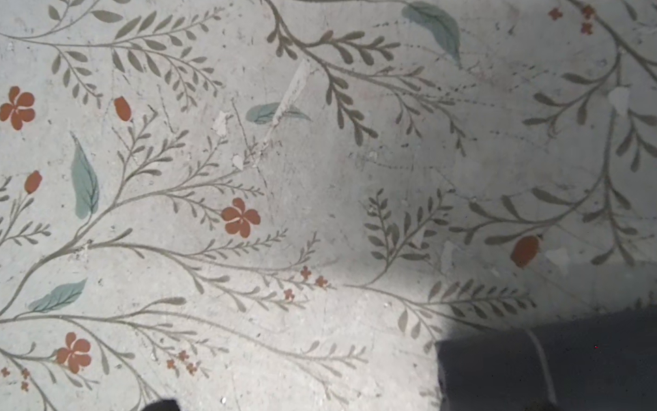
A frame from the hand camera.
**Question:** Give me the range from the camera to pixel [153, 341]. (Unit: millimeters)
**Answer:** Roughly 190 millimeters

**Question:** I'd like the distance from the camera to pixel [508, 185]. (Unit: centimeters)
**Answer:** Roughly 15.4 centimeters

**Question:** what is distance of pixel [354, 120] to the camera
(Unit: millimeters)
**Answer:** Roughly 165 millimeters

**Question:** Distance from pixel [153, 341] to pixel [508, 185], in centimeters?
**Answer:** Roughly 14.6 centimeters

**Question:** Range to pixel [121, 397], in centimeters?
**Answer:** Roughly 19.5 centimeters

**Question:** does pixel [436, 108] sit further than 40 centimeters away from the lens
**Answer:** Nope

